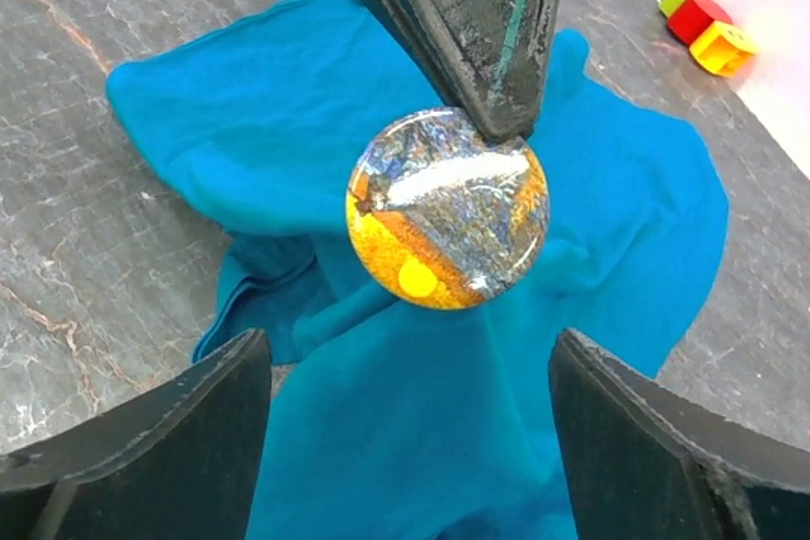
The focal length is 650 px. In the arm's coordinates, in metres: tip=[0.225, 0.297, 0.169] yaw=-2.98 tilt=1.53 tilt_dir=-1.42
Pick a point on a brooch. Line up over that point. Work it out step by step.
Brooch: pixel (447, 210)
Going straight down, the gripper lands at: (409, 340)
Offset right in the image: about -0.003 m
Offset up in the image: about 0.013 m
Image right, in the arm's axes = (cos(yaw), sin(yaw)) = (cos(-2.98), sin(-2.98)) = (-0.987, -0.161)
Image up, in the arm's axes = (-sin(yaw), cos(yaw)) = (0.161, -0.987)
Move = offset right * image right + offset up * image up = -0.003 * (-0.987, -0.161) + 0.013 * (0.161, -0.987) = (0.005, -0.012) m
Goal = tip + move = (0.225, 0.297) + (0.005, -0.012) = (0.230, 0.285) m
Distance to move = sqrt(0.005^2 + (-0.012)^2) = 0.013 m
Lined up before the move (within 0.02 m)? 0.013 < 0.02, so yes
